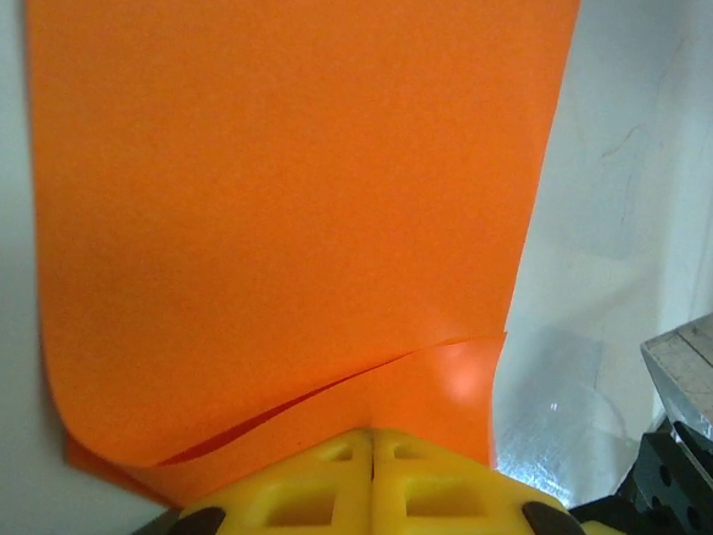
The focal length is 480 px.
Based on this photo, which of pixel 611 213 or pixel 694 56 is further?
pixel 694 56

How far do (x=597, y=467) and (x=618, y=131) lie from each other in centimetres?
19.5

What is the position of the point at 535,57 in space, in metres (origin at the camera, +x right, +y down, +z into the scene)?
(0.040, -0.047, 0.107)

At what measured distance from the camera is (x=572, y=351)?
177 millimetres

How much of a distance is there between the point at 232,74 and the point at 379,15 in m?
0.028

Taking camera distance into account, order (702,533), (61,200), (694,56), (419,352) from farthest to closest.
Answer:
1. (694,56)
2. (702,533)
3. (419,352)
4. (61,200)

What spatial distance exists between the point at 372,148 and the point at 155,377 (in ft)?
0.151

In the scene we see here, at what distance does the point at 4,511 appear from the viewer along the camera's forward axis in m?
0.050

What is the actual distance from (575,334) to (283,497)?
14.1 centimetres

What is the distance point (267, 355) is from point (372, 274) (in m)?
0.023

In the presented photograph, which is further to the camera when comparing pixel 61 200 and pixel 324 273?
pixel 324 273

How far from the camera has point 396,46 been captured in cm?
7.6

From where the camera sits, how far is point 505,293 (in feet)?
0.398

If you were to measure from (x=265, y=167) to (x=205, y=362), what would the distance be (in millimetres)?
27

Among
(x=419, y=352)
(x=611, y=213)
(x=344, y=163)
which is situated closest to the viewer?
(x=344, y=163)

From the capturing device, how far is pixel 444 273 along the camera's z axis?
9.9 centimetres

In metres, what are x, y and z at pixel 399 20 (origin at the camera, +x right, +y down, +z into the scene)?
(0.007, -0.039, 0.075)

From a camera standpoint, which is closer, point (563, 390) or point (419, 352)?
point (419, 352)

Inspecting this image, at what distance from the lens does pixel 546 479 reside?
0.193 meters

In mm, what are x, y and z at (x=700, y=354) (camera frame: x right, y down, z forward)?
(84, 21, 114)

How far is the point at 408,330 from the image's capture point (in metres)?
0.095

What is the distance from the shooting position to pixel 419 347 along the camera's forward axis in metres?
0.098

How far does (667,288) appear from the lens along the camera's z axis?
0.936 feet
